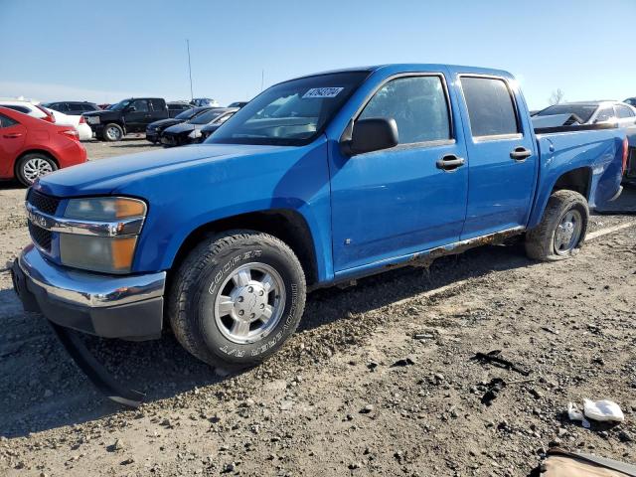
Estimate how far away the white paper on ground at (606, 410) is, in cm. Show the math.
Endpoints: (583, 411), (622, 412)
Actual span ≈ 20.1 cm
Span in pixels = √((622 − 583)² + (412 − 411)²) = 39 px
Focal length ≈ 490 px
Distance from the camera = focal length × actual span ÷ span in pixels = 490 × 20.1 ÷ 39 = 252.5 cm
